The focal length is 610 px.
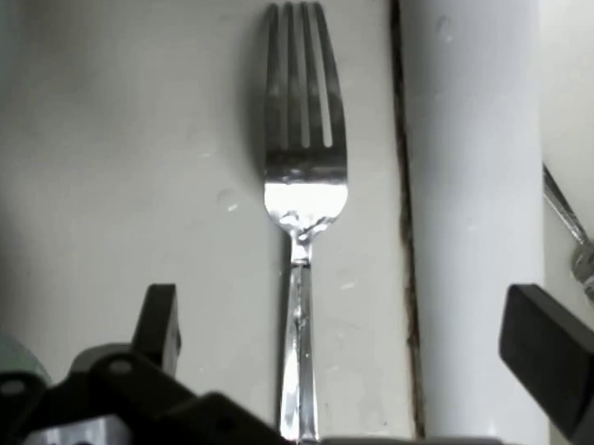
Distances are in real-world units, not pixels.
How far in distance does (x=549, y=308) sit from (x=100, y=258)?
13.6 centimetres

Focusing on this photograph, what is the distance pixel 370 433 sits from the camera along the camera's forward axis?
0.733 feet

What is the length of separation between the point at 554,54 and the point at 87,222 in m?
0.326

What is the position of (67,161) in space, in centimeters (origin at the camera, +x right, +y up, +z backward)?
(-7.6, 2.0, -19.5)

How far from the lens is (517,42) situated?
0.199 metres

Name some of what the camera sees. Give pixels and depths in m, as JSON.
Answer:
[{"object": "kitchen counter", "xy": [123, 207], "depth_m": 0.199}, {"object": "silver fork", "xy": [301, 305], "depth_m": 0.212}]

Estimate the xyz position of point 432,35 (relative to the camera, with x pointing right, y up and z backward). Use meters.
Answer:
(0.042, 0.058, -0.197)

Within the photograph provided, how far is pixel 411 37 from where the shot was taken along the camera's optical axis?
201mm

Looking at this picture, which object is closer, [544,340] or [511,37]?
[544,340]

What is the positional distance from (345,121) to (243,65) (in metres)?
0.039

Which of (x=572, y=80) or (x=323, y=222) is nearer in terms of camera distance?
(x=323, y=222)

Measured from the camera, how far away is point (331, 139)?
0.635 ft

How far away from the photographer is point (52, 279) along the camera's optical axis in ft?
0.652

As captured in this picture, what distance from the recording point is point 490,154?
0.203 meters

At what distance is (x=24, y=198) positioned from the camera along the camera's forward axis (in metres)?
0.194

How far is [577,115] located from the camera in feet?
1.354

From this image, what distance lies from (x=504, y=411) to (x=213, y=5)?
0.169 metres

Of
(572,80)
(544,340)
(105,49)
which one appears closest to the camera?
(544,340)
